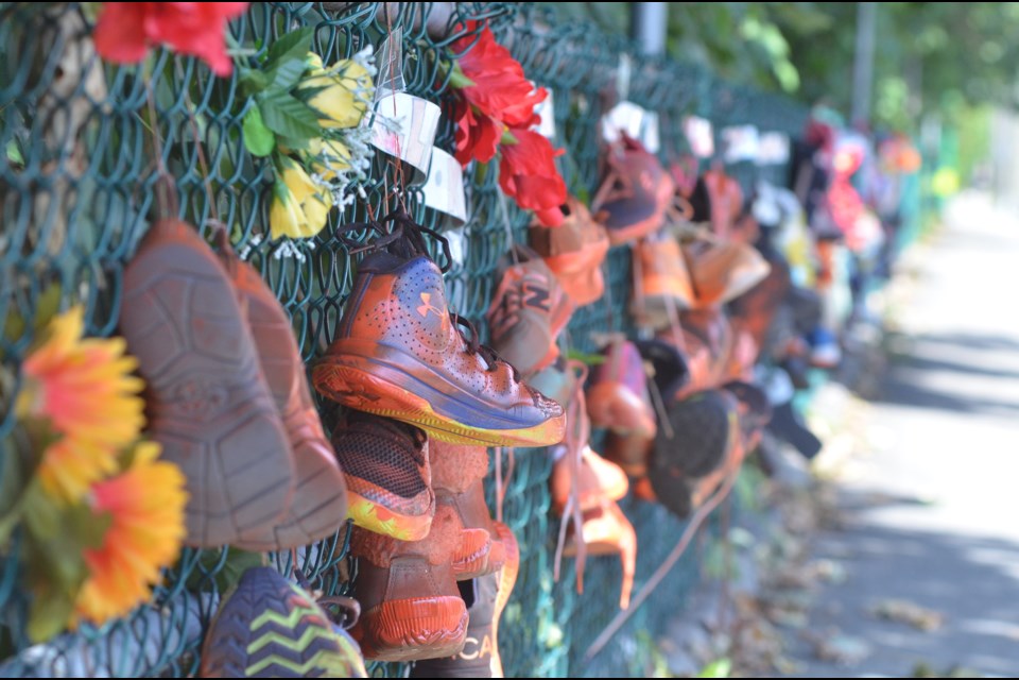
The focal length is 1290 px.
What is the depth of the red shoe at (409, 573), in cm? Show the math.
Opposite edges: (439, 504), (439, 657)
Real size across the view ≈ 21.1 cm
Size in the image = 657 - 504 = 153 px
Depth = focal length · real size / size in the image = 1290 · 21.1 / 153 = 177.9 cm
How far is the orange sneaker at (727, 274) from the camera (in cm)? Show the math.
Opposite edges: (688, 268), (770, 268)
Real size across the view ≈ 21.1 cm
Size in the image = 770 - 688 = 82 px
Depth = focal length · real size / size in the image = 1290 · 21.1 / 82 = 331.9 cm
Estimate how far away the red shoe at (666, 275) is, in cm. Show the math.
Opposite edges: (662, 231), (662, 328)
Real size across the view ≈ 24.2 cm
Size in the image = 328 - 231 = 97 px
Depth = focal length · real size / size in the image = 1290 · 24.2 / 97 = 321.8 cm
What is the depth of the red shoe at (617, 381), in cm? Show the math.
Opposite edges: (620, 335), (644, 438)
Real size across the view ≈ 23.0 cm
Size in the image = √((644 - 620)² + (438 - 335)²) = 106 px
Depth = focal length · real size / size in the image = 1290 · 23.0 / 106 = 279.9 cm
